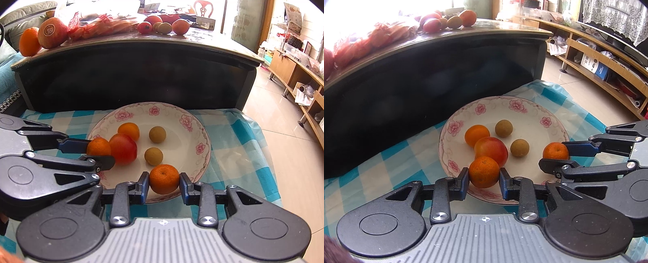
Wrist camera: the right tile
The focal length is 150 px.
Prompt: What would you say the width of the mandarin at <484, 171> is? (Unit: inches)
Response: around 1.1 in

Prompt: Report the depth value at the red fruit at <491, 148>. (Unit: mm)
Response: around 159 mm

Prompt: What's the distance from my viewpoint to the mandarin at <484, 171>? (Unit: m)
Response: around 0.129 m

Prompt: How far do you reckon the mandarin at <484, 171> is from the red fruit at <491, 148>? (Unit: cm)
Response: around 3.5 cm

